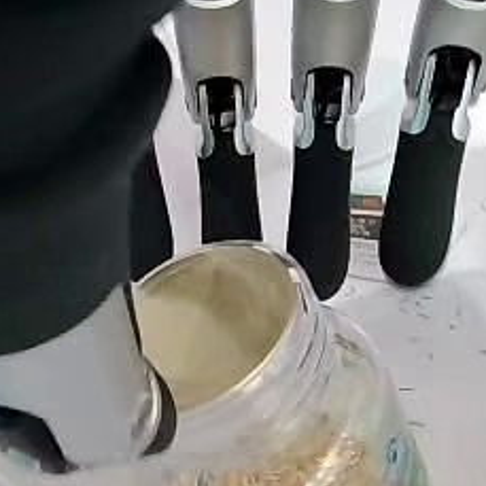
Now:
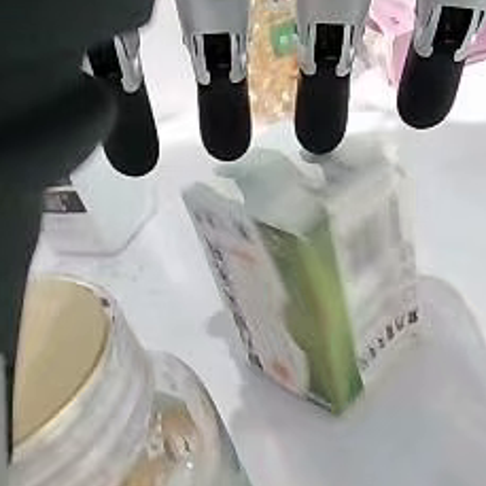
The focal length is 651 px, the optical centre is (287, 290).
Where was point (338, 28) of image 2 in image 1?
moved
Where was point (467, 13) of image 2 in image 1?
moved
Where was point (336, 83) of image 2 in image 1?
moved
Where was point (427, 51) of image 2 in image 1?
moved
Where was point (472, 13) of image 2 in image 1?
moved
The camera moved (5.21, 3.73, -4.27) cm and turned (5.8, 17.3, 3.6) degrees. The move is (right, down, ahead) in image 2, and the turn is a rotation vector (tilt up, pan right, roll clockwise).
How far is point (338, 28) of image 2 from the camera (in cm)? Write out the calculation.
Match in image 1: it moved, so can't triangulate
Depth by eye ~ 14.3 cm
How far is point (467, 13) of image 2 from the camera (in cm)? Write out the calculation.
Match in image 1: it moved, so can't triangulate
Depth by eye ~ 13.4 cm
